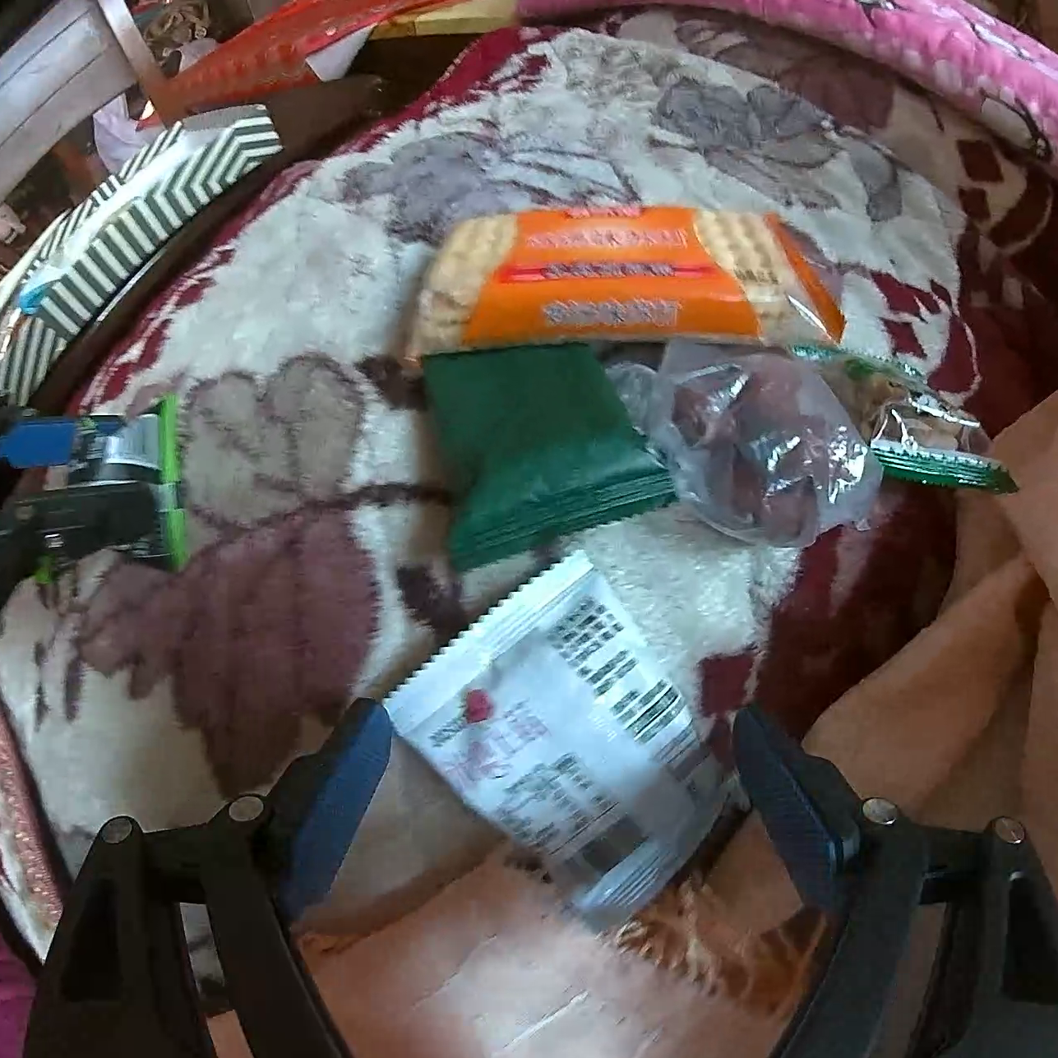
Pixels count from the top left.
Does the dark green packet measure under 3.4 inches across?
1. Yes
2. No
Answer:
1
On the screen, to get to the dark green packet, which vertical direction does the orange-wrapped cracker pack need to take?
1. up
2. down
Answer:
2
